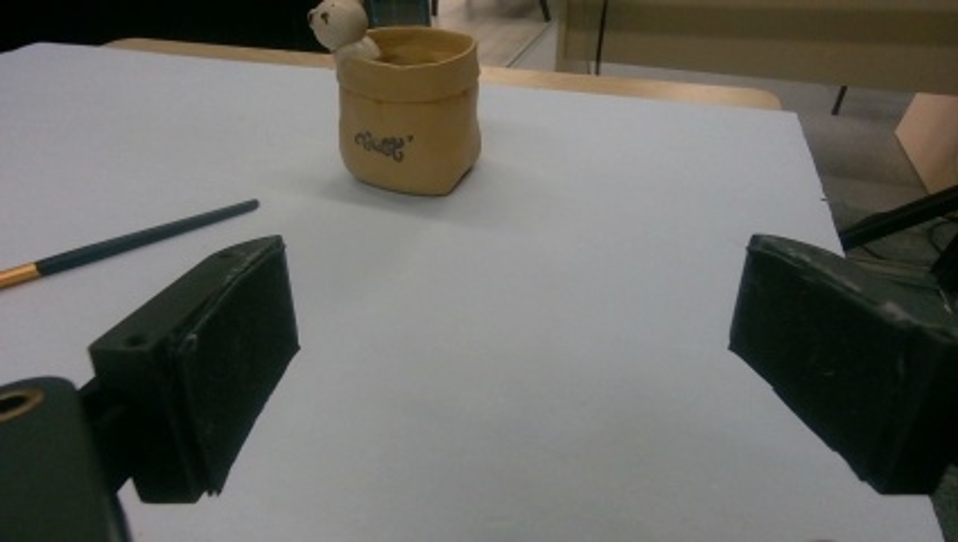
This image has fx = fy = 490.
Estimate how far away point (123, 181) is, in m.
0.321
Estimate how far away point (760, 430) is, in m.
0.166
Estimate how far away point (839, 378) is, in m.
0.074
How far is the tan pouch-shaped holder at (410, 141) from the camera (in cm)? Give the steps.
Real size: about 7.5 cm
Edges: (341, 113), (474, 109)
Size in the image = sqrt((474 - 341)^2 + (113 - 109)^2) = 133 px
Distance = focal length * real size / size in the image = 490 * 7.5 / 133 = 27.6 cm
